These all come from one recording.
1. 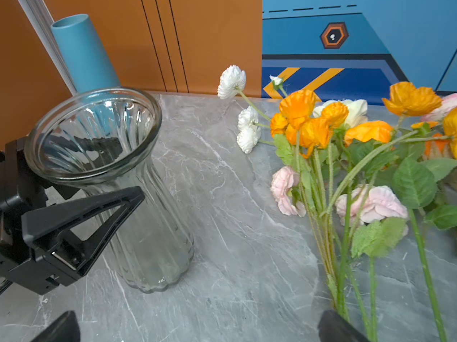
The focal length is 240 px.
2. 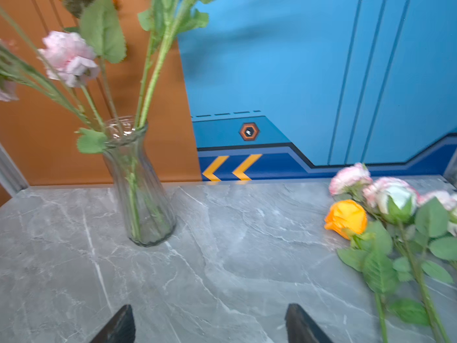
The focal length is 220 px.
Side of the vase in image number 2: left.
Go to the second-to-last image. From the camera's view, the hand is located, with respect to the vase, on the right.
